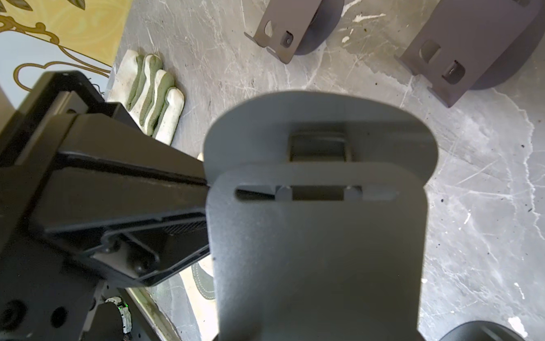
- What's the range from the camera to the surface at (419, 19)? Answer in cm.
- ~23.2 cm
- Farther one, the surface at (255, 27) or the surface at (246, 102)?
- The surface at (255, 27)
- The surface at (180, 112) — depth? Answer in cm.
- ~40.0 cm
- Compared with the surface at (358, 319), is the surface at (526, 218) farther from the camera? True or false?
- True
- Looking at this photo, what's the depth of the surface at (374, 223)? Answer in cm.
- ~6.4 cm
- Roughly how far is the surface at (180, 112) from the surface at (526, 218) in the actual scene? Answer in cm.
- ~39.4 cm
